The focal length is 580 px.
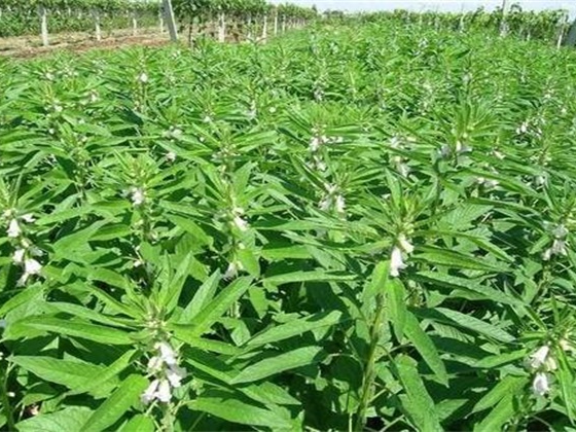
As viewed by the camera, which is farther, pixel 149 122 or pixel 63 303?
pixel 149 122

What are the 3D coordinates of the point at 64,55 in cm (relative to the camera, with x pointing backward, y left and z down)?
(-594, 228, -164)

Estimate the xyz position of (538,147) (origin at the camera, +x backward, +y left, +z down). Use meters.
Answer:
(-3.38, -1.47, -0.40)

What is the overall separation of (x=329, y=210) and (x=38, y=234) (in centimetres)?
117

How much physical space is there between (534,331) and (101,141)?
89.1 inches

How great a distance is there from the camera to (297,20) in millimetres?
67678

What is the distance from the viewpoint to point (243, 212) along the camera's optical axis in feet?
7.32

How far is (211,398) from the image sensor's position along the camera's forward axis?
173cm

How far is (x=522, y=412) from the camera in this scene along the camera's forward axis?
181 cm

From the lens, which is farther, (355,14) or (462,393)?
(355,14)

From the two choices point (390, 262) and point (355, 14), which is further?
point (355, 14)

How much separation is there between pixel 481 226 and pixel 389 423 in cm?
107

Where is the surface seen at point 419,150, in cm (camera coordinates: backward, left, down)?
(-293, -67, -33)

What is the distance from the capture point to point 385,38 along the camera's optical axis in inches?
468

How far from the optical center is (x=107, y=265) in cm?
233

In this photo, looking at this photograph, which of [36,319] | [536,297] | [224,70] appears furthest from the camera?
[224,70]

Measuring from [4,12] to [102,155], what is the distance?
1759 inches

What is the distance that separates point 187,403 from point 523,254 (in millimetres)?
1714

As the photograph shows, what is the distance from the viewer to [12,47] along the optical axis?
30532 millimetres

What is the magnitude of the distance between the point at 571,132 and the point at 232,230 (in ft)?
9.94

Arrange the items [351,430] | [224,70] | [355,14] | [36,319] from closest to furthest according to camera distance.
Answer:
1. [36,319]
2. [351,430]
3. [224,70]
4. [355,14]

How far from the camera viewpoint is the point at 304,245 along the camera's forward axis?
7.00 ft

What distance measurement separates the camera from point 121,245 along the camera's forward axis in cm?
254
